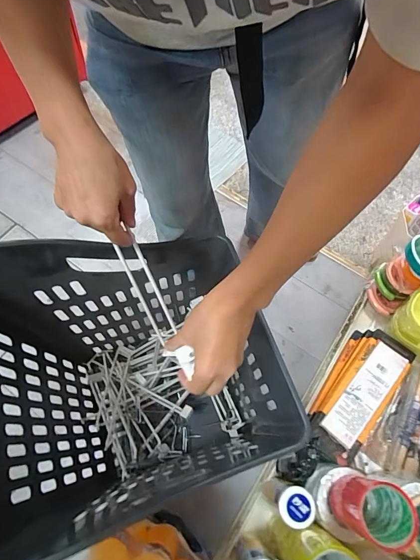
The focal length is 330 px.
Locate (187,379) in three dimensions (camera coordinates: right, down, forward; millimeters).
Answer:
(-27, 117, 379)

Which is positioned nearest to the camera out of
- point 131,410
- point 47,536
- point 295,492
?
point 47,536

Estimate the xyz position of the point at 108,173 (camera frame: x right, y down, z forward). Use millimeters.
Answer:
(-103, -106, 341)

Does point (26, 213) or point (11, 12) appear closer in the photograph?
point (11, 12)

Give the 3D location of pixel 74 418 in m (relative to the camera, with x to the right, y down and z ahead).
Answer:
(-0.292, 0.300, 0.693)

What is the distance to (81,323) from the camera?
0.696 meters

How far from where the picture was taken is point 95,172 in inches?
13.19

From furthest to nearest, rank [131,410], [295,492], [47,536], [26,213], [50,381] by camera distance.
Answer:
[26,213]
[131,410]
[50,381]
[295,492]
[47,536]

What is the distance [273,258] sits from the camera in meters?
0.309

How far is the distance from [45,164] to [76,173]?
3.652 feet

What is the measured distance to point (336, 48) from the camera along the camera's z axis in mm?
489

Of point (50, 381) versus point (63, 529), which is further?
point (50, 381)

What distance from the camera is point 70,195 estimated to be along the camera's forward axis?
1.140ft

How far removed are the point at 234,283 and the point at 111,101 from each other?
370 millimetres

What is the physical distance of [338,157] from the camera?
0.276m

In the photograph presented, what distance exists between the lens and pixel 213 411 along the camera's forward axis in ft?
2.725

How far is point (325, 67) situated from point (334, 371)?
641mm

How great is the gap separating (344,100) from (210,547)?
891 millimetres

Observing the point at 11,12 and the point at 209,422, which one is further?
the point at 209,422

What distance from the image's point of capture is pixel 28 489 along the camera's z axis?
45.5cm

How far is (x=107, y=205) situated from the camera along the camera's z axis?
0.347 metres

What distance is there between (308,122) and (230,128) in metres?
0.837
